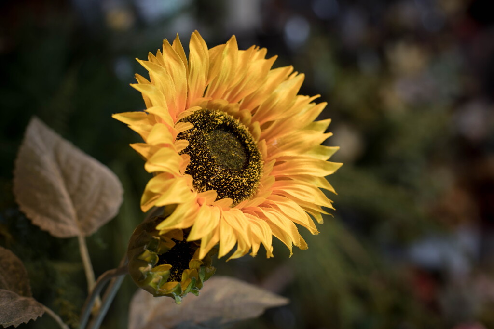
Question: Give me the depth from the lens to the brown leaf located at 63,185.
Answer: ~37.4 centimeters

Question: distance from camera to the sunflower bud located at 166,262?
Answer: ~29.6 centimeters

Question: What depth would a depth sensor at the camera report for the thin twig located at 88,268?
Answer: ~36.3 centimeters

